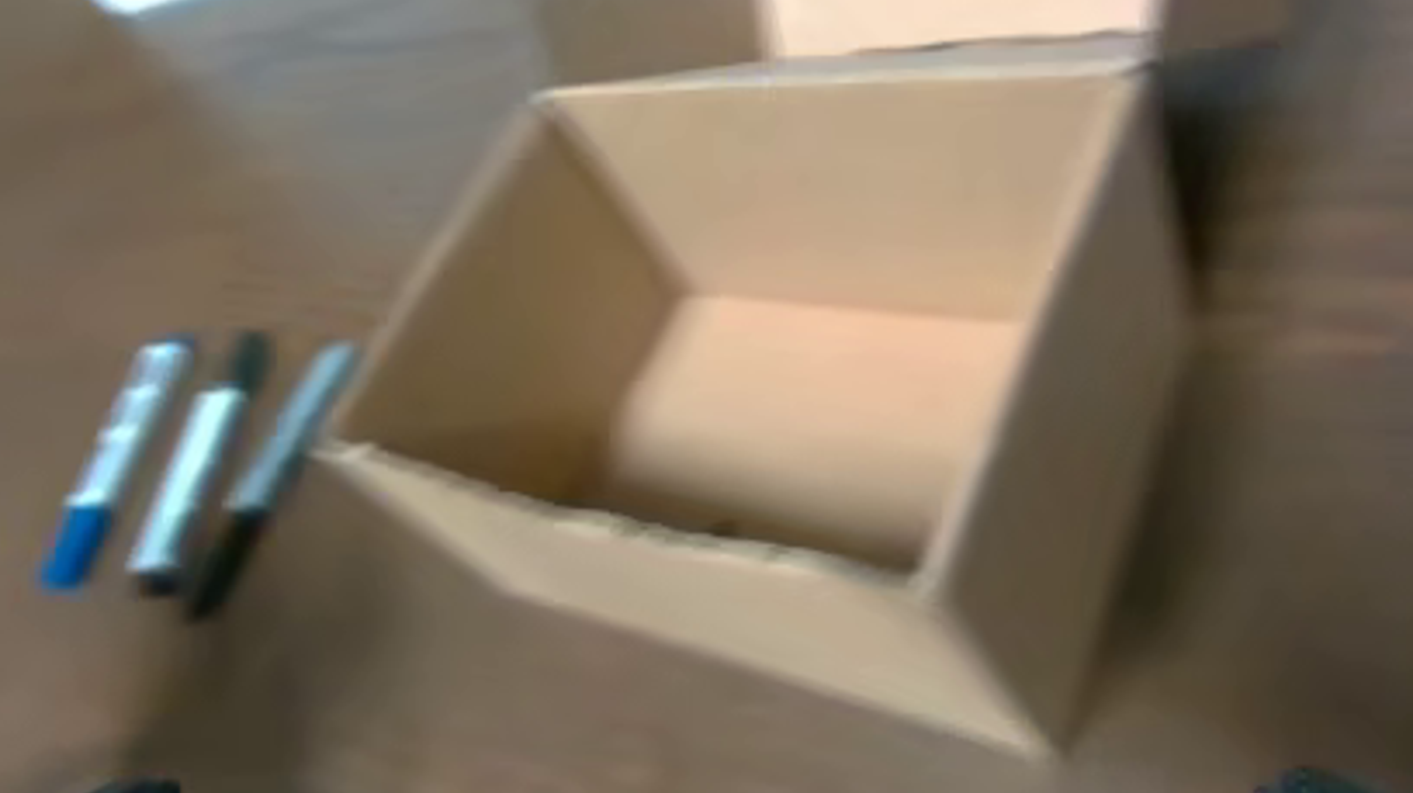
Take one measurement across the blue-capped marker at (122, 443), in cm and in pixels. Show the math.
Real span: about 13.5 cm
Opposite edges: (53, 588), (173, 338)
Span in the image = sqrt((173 - 53)^2 + (588 - 338)^2) = 277 px
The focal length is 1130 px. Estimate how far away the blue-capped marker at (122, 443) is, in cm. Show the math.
Distance from the camera = focal length * real span / span in the image = 1130 * 13.5 / 277 = 55.1 cm
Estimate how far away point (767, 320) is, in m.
0.398
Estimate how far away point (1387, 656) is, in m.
0.256
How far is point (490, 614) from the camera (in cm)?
38.8
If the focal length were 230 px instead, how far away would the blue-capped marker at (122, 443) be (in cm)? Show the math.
Distance from the camera = focal length * real span / span in the image = 230 * 13.5 / 277 = 11.2 cm
